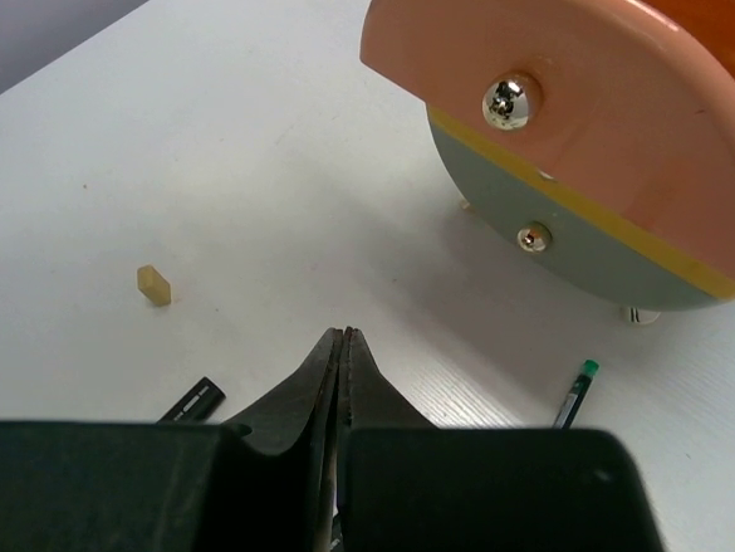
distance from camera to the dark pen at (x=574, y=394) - 331 millimeters.
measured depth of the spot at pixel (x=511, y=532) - 29 millimeters.
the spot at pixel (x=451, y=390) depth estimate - 350 millimeters.
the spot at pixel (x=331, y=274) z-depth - 416 millimeters.
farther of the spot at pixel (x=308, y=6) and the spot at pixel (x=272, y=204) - The spot at pixel (x=308, y=6).
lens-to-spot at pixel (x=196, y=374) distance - 387 millimeters.
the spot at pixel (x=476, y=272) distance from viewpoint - 396 millimeters.
